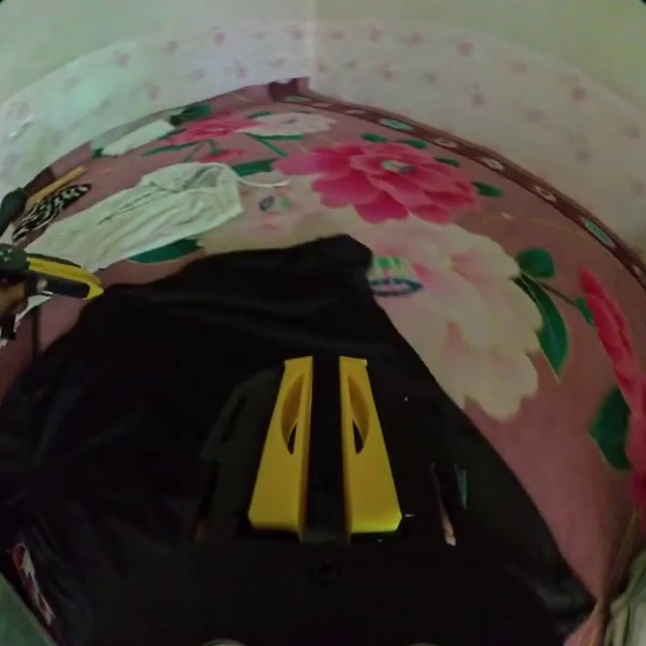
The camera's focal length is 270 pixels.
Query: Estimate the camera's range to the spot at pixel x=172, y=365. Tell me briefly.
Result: About 0.324 meters from the camera.
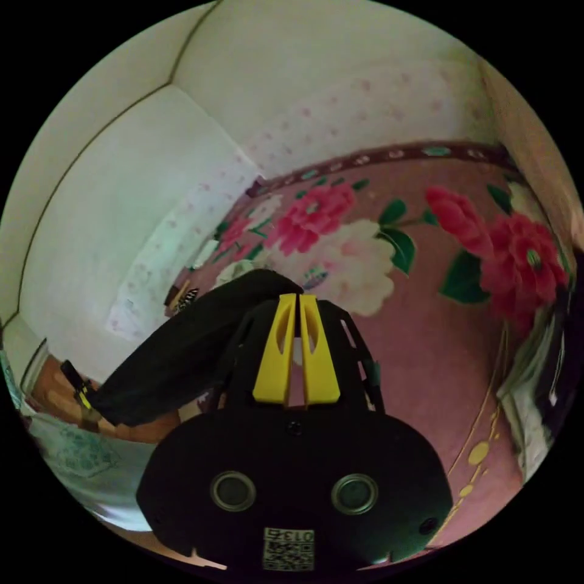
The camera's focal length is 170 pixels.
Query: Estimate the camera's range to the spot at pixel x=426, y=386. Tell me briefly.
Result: About 0.277 meters from the camera.
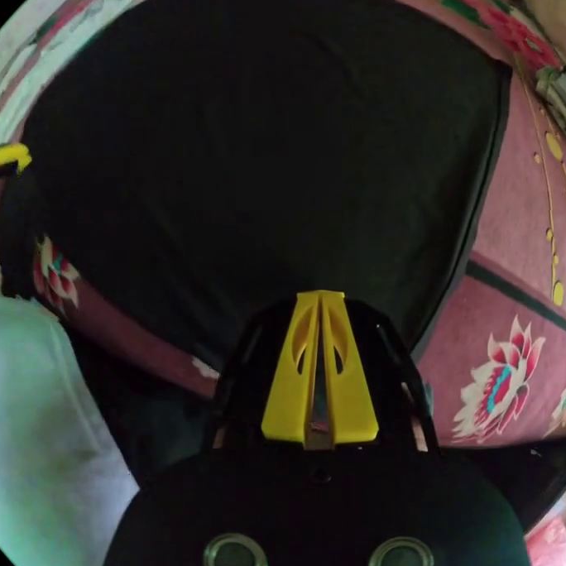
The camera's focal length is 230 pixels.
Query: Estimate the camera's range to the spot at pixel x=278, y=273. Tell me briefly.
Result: About 0.200 meters from the camera.
